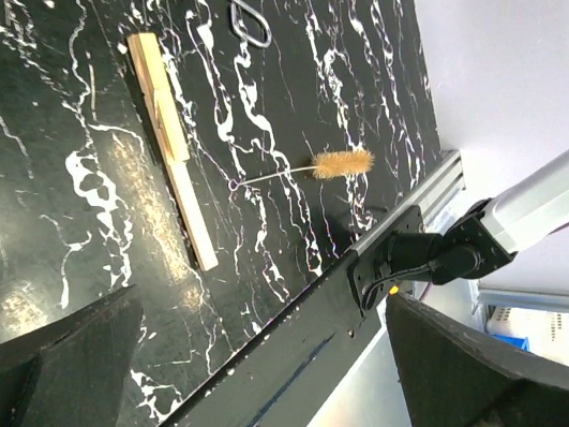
- how far forward must the claw go to be level with the wooden stick @ <144, 46>
- 20.3 cm
- left or right for the wooden stick @ <144, 46>
- left
